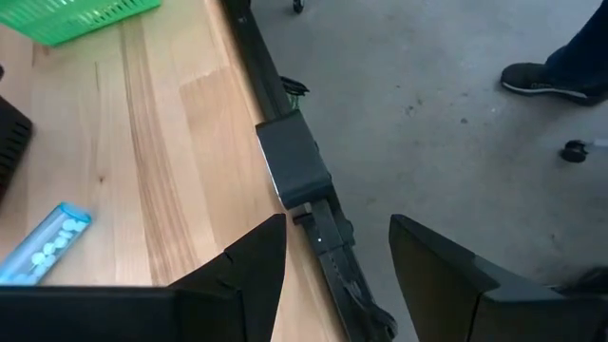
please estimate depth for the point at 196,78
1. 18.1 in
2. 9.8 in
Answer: 2.
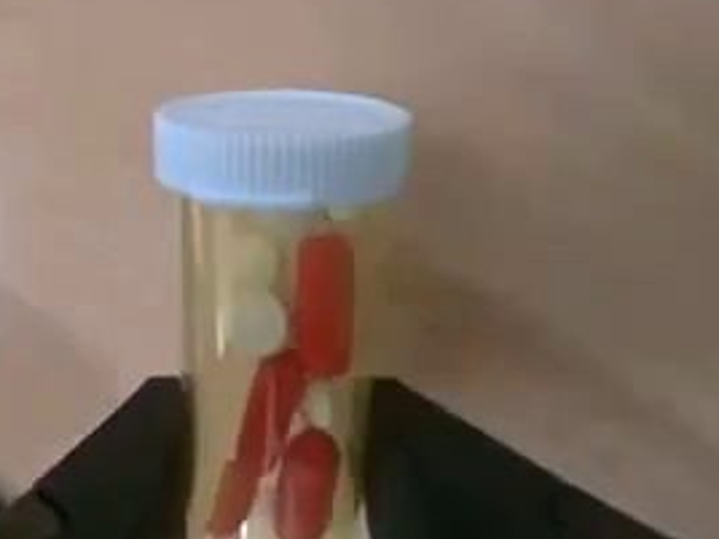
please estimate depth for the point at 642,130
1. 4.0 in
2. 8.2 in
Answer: 1.
